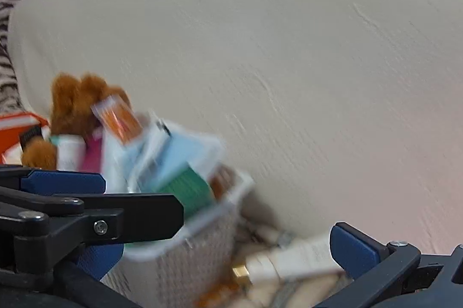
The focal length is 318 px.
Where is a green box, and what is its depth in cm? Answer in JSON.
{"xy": [190, 190], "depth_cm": 30.9}
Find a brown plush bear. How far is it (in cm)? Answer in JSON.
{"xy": [71, 111], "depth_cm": 43.1}
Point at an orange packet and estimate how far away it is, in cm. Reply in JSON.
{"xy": [117, 122], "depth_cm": 37.1}
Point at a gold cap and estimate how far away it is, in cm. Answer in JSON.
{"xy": [241, 274], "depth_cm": 41.1}
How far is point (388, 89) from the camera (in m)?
0.371
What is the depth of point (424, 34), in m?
0.336
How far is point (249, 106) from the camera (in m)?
0.500
